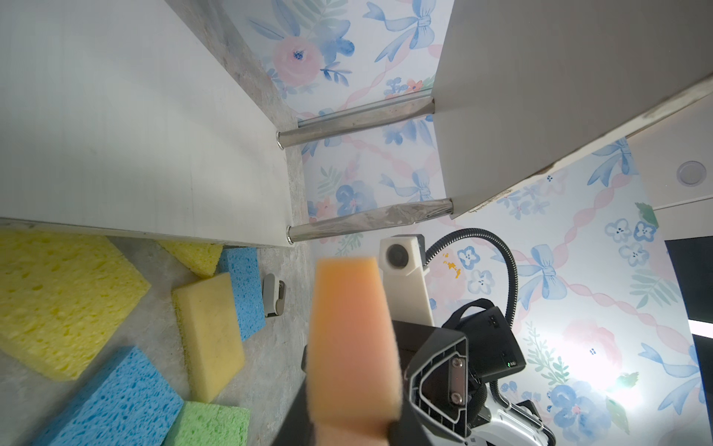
Q: Approach-axis distance from fingertips to the bright yellow sponge at (72, 288), please.
A: 6.8 cm.
Q: Please say if the bright yellow sponge at (72, 288) is on the left or right of the tool.
A: Left.
Q: Figure out whether the green sponge at (209, 425) lies left or right of the hand.
A: Left.
Q: Along the tool's pointing axis, how far past the tip is the green sponge at (209, 425)?
A: 7.9 cm.
